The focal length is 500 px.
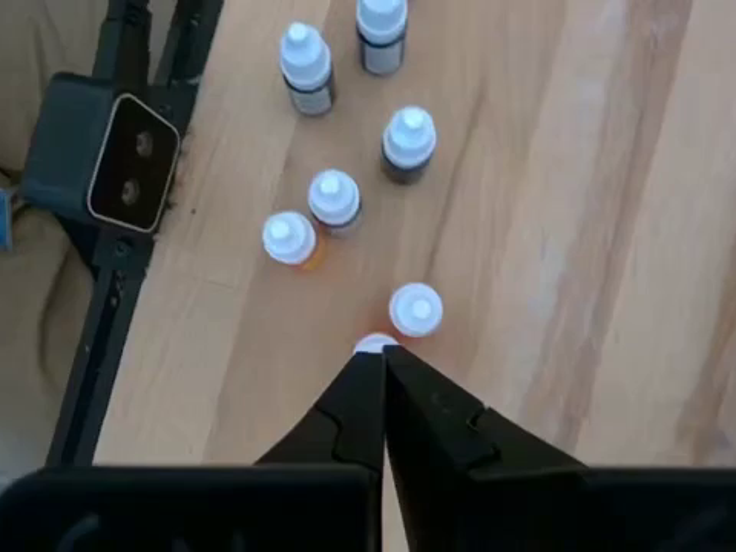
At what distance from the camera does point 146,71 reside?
18.2 centimetres

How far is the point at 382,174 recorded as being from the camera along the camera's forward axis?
0.20m

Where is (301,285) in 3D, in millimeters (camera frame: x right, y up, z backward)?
(-27, -4, -199)

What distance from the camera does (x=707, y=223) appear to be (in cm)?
19.9

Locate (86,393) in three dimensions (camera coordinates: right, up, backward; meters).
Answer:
(-0.118, -0.049, -0.198)

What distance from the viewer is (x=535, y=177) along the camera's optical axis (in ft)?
0.66

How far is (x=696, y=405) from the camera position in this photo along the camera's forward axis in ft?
0.64

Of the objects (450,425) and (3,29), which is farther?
(3,29)

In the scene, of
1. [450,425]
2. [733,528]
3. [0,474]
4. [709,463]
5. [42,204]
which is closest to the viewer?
[733,528]

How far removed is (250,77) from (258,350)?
11.3 cm

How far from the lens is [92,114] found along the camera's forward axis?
0.489 feet

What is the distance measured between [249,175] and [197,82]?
1.83 inches

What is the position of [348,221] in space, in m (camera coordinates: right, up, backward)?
(-0.007, 0.019, -0.175)

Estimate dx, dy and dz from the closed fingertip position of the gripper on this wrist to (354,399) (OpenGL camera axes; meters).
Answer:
(-0.005, 0.000, 0.032)

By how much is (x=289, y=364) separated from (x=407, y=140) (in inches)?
3.85

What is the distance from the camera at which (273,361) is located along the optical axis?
198 millimetres

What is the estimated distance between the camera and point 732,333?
0.647 ft

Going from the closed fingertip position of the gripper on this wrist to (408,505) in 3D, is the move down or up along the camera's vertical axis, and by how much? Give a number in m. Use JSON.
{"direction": "down", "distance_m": 0.020}

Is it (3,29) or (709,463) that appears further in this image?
(3,29)

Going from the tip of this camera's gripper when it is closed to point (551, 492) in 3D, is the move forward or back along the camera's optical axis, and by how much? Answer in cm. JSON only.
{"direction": "back", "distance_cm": 6.9}

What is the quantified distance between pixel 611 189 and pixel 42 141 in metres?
0.20

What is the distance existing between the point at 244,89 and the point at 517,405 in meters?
0.17

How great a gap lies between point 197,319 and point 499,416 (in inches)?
6.07

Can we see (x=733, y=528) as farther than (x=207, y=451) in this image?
No

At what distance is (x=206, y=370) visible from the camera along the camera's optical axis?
19.8 cm

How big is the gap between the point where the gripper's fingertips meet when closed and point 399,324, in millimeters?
53

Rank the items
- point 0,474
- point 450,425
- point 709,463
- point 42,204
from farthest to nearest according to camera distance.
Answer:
point 0,474 > point 709,463 > point 42,204 > point 450,425
